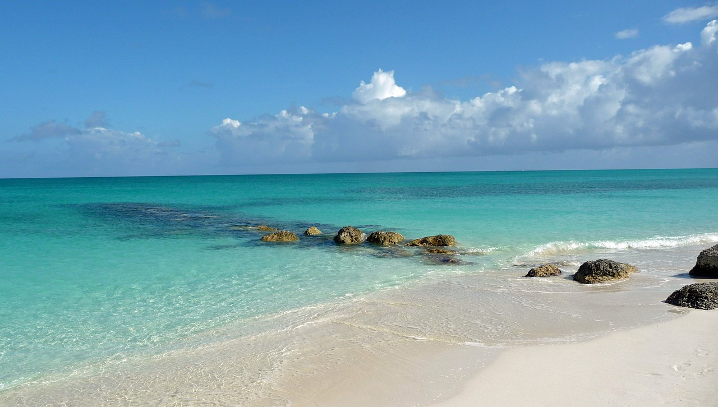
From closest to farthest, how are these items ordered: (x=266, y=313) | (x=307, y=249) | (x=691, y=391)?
1. (x=691, y=391)
2. (x=266, y=313)
3. (x=307, y=249)

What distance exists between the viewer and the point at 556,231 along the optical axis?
2022 cm

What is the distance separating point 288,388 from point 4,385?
13.8 feet

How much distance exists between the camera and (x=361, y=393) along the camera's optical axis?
5.67 m

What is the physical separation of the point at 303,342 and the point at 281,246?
395 inches

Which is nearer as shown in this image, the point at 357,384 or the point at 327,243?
the point at 357,384

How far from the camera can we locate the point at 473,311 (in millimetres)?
8953

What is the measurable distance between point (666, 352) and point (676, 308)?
2.86 metres

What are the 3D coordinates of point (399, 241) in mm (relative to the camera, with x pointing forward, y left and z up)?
(18234, -1658, -1544)

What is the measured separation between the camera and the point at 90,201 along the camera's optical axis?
150 feet

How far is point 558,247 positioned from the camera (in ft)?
54.0

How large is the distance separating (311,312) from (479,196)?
136 feet

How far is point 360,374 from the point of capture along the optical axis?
6211 mm

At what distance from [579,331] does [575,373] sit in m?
2.00

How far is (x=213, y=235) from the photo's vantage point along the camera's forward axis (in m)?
20.7

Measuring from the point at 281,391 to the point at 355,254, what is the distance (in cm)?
1007

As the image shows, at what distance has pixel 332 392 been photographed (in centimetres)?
571

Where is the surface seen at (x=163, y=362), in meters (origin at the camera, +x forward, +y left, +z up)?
(6.98, 3.05, -2.48)

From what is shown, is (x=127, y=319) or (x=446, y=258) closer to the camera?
(x=127, y=319)

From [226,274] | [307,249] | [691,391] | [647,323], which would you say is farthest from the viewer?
[307,249]

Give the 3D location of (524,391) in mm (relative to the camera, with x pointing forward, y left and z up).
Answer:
(5473, -2029, -2297)

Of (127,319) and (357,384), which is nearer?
(357,384)

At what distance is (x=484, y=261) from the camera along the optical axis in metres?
14.5
